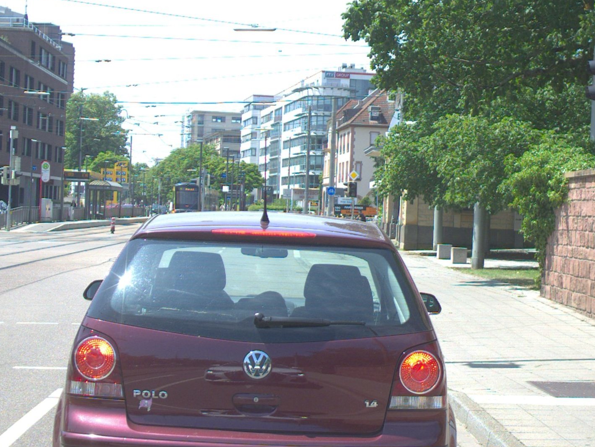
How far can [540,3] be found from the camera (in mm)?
24118

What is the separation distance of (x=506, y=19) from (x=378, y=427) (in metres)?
21.7

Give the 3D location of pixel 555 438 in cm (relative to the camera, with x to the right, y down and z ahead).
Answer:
(167, 138, 925)

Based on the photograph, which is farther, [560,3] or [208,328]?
[560,3]

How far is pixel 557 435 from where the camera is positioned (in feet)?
30.7

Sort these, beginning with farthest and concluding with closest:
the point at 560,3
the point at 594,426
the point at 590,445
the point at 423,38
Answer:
the point at 423,38, the point at 560,3, the point at 594,426, the point at 590,445

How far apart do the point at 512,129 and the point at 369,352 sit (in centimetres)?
3369

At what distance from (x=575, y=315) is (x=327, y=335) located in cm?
1540

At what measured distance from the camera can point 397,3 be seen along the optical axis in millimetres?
28584

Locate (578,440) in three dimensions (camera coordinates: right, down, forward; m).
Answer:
(1.79, 1.37, 9.15)

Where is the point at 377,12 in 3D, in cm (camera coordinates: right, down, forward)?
(161, -418, 2867)

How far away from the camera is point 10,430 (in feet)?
30.5

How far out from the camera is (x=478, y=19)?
1034 inches

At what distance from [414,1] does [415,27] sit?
82.6 inches

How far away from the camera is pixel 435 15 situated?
85.4ft

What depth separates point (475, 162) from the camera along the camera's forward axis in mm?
40348

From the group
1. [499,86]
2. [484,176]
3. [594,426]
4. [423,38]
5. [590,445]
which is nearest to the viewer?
[590,445]

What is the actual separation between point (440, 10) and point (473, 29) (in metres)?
0.77

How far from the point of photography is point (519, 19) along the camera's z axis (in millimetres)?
26268

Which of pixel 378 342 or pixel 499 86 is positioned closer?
pixel 378 342

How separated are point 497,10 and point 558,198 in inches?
242

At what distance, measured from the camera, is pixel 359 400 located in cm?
544

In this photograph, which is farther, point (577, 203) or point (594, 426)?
point (577, 203)
